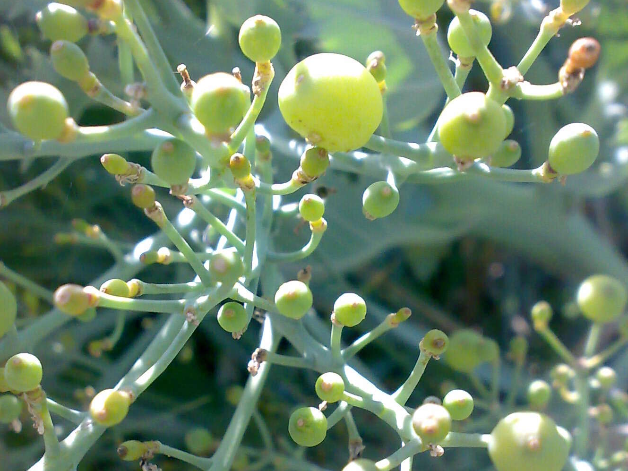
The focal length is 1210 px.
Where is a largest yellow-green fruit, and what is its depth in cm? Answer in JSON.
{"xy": [331, 101], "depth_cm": 13.5}
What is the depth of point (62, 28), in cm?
13.5
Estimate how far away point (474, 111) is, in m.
0.136
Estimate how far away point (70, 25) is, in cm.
13.5
